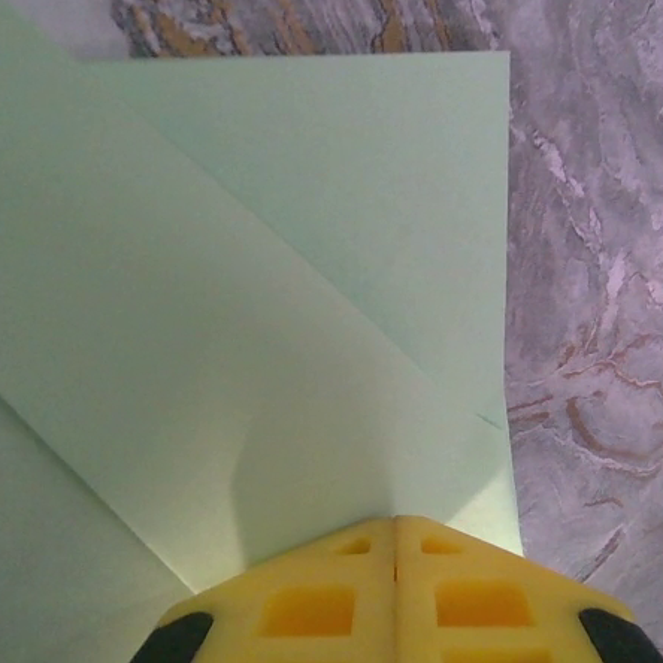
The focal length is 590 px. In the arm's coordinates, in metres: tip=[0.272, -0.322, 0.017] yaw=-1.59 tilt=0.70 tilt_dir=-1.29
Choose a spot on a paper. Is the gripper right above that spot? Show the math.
Paper: pixel (217, 391)
Going straight down, the gripper lands at: (383, 544)
Error right in the image ≈ -0.026 m
Error up in the image ≈ 0.033 m
Image right, in the arm's axes = (cos(yaw), sin(yaw)) = (cos(-1.59), sin(-1.59)) = (-0.019, -1.000)
Image up, in the arm's axes = (-sin(yaw), cos(yaw)) = (1.000, -0.019)
Move = error right × image right + error up × image up = -0.026 × (-0.019, -1.000) + 0.033 × (1.000, -0.019) = (0.033, 0.025) m
Target = tip + move = (0.272, -0.322) + (0.033, 0.025) = (0.305, -0.297) m
Distance to move = √(0.033² + 0.025²) = 0.041 m
Lined up (within 0.02 m)? 0.041 ≥ 0.02, so no
